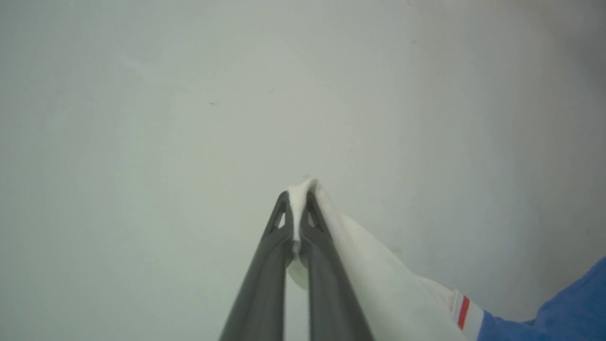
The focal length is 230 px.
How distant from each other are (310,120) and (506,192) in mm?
353

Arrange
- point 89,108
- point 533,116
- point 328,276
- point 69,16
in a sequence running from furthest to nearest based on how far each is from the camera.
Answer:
point 533,116 > point 69,16 > point 89,108 > point 328,276

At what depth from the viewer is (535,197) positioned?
39.2 cm

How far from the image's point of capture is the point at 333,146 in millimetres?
325

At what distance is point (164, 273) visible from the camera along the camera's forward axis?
27.9 cm

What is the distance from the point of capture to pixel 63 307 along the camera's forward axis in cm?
29.2

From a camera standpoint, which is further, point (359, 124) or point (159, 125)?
point (359, 124)

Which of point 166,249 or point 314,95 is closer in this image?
point 166,249

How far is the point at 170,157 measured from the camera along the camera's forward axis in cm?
27.6

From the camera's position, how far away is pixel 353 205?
1.039 feet

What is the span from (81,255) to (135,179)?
139 mm

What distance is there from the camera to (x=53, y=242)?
11.35 inches

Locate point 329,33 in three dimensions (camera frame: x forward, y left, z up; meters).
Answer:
(0.356, -0.041, 0.228)

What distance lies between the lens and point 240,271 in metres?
0.280

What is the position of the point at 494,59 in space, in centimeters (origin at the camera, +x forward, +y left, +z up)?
(43.0, -37.0, 23.5)

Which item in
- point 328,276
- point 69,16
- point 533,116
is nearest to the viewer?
point 328,276

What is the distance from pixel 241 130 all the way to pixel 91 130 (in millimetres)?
174

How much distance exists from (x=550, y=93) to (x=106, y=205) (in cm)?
80.1

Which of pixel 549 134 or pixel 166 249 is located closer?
pixel 166 249

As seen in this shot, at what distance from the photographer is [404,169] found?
34.2 cm

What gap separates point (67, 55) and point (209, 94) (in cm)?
20.7

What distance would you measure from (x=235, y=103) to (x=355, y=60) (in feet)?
0.655

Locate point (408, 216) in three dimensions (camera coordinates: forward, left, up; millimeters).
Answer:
(331, -152, -52)
